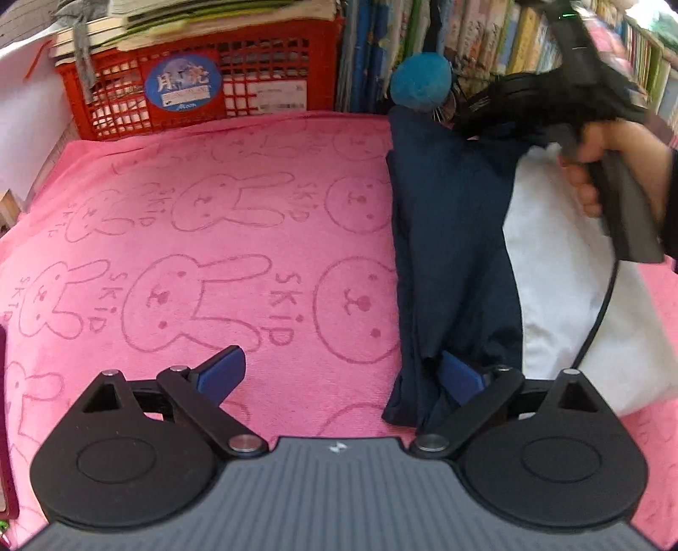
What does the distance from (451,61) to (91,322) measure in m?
0.462

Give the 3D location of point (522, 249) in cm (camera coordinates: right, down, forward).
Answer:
(11.4, -1.7, 17.7)

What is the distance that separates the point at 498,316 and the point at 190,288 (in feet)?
0.611

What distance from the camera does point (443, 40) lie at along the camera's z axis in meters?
0.292

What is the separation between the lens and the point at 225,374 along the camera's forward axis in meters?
0.116

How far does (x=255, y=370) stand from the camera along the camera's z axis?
16.3 cm

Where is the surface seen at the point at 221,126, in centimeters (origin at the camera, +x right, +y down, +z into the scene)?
(-13.7, -17.0, 31.4)

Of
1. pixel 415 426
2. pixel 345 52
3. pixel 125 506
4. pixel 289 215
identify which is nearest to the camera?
pixel 125 506

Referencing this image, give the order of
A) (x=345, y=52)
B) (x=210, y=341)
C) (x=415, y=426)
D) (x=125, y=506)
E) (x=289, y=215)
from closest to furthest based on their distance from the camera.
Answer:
(x=125, y=506) < (x=415, y=426) < (x=210, y=341) < (x=289, y=215) < (x=345, y=52)

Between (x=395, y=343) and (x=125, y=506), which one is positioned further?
(x=395, y=343)

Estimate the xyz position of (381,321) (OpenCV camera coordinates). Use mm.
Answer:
(24, 27, 189)

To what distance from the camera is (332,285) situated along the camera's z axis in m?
0.201

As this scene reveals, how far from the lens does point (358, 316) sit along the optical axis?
189 mm

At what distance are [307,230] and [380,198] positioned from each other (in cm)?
7.1

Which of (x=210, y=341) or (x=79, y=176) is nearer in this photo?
(x=210, y=341)

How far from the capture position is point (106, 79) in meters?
0.254

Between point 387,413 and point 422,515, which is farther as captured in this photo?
point 387,413

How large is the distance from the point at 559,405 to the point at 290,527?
0.250 ft

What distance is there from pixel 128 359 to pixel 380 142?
11.97 inches

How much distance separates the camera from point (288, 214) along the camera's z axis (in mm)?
238

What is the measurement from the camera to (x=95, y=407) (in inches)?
2.59

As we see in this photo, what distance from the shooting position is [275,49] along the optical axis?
27.3 cm

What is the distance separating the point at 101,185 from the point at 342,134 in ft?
0.875
